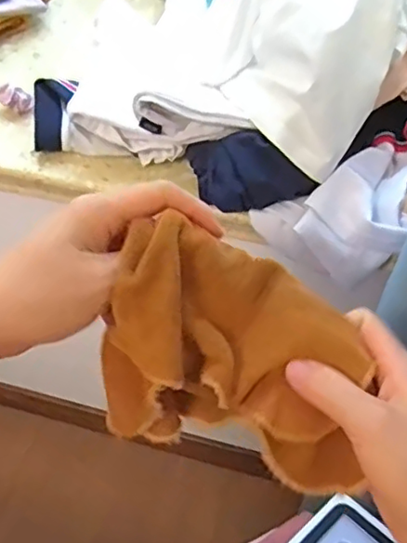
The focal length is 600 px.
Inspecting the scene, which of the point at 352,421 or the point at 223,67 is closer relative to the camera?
the point at 352,421

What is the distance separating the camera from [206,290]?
344 millimetres

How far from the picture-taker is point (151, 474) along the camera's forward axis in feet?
3.66

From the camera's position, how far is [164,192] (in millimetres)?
353

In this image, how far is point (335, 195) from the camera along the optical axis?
571 mm

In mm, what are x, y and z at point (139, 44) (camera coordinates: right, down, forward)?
(-72, -259, 694)

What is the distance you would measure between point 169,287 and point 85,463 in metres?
0.92

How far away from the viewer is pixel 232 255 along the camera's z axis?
1.141 feet

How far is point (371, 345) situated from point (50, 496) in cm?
92.4

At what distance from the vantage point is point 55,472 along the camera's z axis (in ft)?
3.73

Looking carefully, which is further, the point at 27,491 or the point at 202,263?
the point at 27,491

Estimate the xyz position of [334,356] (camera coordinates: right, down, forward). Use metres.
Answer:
(0.074, 0.048, 0.334)

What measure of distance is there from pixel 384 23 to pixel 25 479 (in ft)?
3.21

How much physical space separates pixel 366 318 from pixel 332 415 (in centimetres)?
6.9

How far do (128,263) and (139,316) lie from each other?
0.097 feet

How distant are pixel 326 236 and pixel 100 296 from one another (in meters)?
0.30

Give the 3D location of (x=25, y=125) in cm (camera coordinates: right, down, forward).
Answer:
(-20.3, -16.6, 69.5)

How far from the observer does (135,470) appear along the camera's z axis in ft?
3.70

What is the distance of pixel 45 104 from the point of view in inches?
25.51

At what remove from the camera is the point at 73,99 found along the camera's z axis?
0.63 m

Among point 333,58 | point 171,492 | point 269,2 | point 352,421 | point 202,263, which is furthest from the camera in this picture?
point 171,492

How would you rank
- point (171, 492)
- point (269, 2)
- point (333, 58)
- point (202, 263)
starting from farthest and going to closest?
point (171, 492) → point (269, 2) → point (333, 58) → point (202, 263)

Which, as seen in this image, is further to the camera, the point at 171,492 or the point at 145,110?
the point at 171,492
